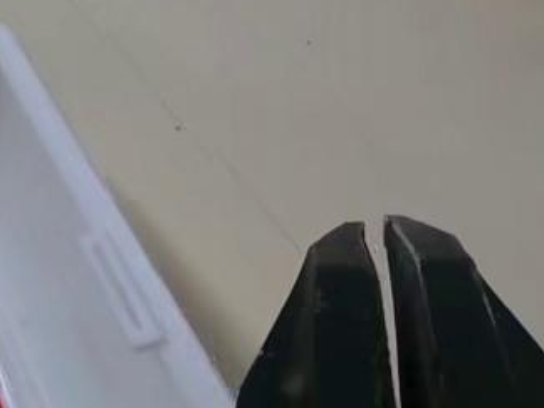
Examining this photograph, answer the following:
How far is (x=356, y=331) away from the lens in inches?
2.73

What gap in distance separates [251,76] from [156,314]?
0.707 ft

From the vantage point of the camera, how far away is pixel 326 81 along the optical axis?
0.33m

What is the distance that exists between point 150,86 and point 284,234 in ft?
0.34

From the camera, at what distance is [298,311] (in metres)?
0.07

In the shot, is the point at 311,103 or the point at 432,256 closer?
the point at 432,256

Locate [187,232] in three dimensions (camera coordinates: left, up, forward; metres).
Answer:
(0.033, -0.011, 0.264)

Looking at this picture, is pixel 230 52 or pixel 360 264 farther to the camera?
pixel 230 52

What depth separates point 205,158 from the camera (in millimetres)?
288

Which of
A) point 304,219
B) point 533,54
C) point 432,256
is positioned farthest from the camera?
point 533,54

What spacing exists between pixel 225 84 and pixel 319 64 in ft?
0.17

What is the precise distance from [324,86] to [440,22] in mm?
97

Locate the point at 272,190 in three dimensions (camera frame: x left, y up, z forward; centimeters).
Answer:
(-0.1, 0.6, 28.1)

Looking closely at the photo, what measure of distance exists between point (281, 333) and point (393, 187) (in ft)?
0.73

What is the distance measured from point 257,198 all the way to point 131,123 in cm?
6.9

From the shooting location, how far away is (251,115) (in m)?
0.31

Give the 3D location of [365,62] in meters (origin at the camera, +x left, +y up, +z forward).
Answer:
(-0.049, 0.074, 0.340)

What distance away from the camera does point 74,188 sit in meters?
0.15

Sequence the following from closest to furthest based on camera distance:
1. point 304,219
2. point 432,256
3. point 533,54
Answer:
point 432,256 → point 304,219 → point 533,54

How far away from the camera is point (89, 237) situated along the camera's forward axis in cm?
14.3

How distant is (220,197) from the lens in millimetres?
276

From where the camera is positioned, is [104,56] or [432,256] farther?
[104,56]

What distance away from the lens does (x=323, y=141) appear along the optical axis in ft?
0.99
